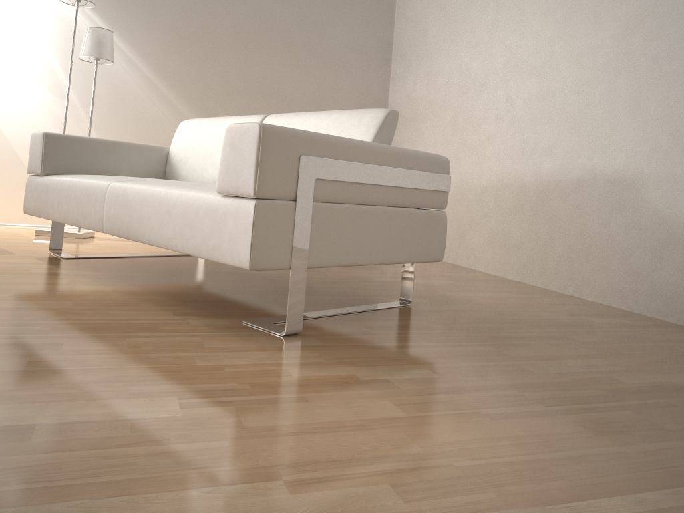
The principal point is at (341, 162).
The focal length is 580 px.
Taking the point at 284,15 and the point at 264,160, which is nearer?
the point at 264,160

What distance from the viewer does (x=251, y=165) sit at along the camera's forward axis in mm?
1544

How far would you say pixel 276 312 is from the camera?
6.26ft

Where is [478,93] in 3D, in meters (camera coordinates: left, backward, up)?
(-0.88, -3.76, 0.44)

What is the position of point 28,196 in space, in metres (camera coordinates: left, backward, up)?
(1.45, -2.71, -0.16)

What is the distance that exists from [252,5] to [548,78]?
2.48m

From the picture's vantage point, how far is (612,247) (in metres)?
2.64

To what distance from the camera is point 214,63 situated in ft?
14.8

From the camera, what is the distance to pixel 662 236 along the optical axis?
7.87ft

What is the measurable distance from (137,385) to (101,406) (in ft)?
0.39

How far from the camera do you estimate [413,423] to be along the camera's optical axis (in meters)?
1.07

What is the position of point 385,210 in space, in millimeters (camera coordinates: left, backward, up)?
(-142, -1901, -155)

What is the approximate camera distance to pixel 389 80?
5.04 m

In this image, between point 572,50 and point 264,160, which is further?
point 572,50

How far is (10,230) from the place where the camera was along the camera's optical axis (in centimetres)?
372

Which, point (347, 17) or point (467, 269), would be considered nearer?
point (467, 269)

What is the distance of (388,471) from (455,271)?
263 centimetres

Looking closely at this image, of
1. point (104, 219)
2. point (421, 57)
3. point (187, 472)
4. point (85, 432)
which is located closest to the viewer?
point (187, 472)

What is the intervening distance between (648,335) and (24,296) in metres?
2.08

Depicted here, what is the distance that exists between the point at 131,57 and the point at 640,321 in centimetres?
366

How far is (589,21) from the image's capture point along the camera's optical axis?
290 cm

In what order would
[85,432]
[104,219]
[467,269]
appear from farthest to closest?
[467,269]
[104,219]
[85,432]

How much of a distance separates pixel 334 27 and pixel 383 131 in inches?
115
